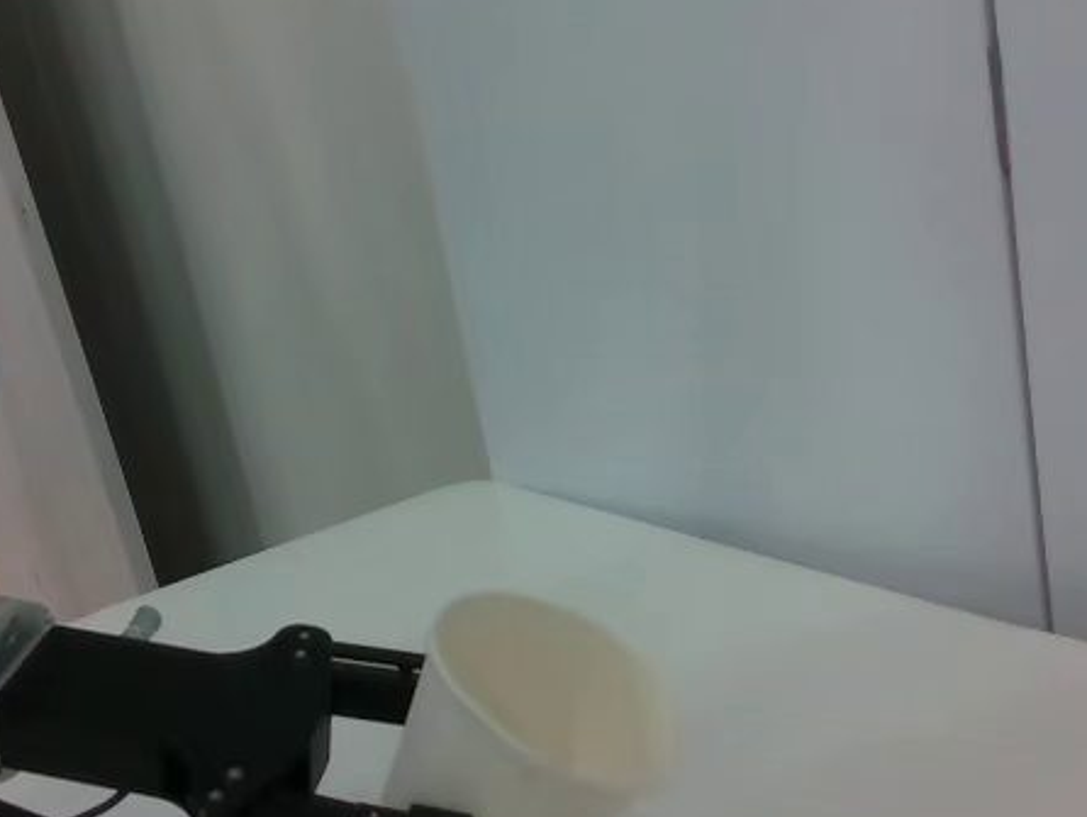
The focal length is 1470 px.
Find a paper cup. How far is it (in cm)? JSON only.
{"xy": [539, 725], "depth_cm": 43.0}
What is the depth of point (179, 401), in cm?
172.6
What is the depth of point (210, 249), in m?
1.500
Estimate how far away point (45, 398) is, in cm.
187.4
